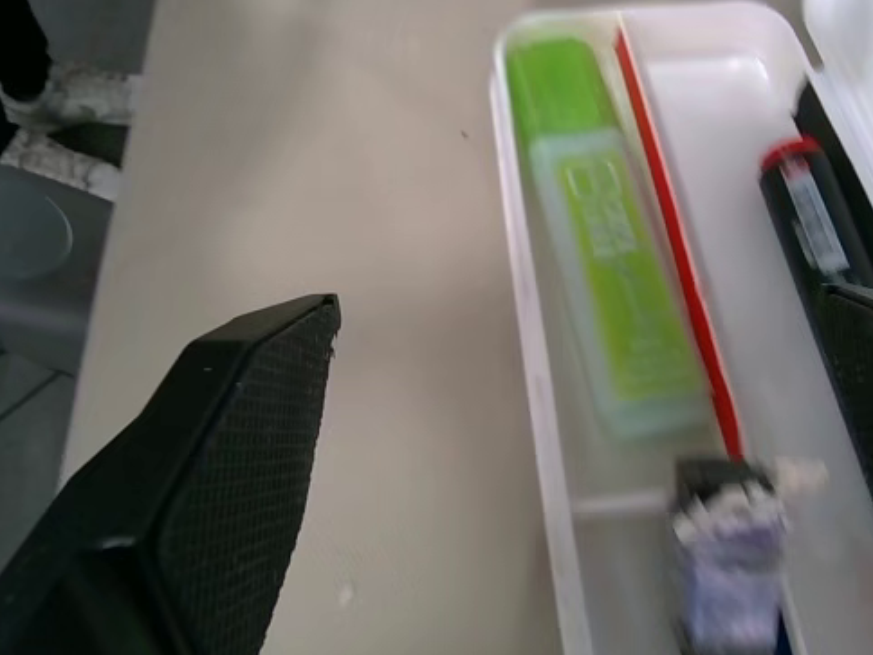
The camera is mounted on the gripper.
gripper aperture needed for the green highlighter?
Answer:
0.024 metres
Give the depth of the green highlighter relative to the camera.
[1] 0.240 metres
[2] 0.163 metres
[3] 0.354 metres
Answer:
[2] 0.163 metres
